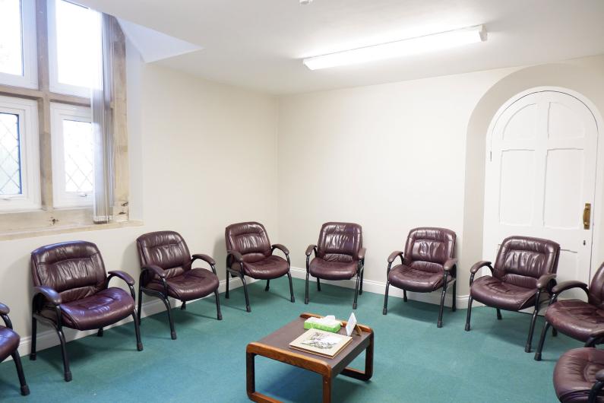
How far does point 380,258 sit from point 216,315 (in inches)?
81.9

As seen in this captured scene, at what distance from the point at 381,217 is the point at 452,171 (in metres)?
1.00

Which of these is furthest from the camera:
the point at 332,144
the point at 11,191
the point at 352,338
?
the point at 332,144

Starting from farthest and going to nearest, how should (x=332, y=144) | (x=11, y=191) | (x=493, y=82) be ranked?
(x=332, y=144) → (x=493, y=82) → (x=11, y=191)

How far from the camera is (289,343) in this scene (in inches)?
101

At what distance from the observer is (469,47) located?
3.33 meters

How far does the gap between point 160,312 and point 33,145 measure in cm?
197

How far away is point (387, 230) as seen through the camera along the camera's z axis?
4.82 m

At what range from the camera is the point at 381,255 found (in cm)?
488

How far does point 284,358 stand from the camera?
7.91ft

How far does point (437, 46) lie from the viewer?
10.4 feet

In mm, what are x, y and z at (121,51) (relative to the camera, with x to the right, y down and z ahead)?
(-1776, -1480, 3900)

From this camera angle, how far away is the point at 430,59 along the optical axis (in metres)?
3.67

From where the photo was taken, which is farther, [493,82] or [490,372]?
[493,82]

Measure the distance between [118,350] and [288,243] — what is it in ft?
9.32

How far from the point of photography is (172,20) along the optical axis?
112 inches

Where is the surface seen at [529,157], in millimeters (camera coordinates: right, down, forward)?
(2376, -463, 4121)

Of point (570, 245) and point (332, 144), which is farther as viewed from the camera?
point (332, 144)

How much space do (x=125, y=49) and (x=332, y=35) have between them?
216 centimetres

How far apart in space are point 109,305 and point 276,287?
236cm

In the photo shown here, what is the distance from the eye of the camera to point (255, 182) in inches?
211

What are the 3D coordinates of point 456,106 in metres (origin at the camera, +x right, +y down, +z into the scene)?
(1.66, -1.02, 4.25)

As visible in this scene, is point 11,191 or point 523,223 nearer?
point 11,191
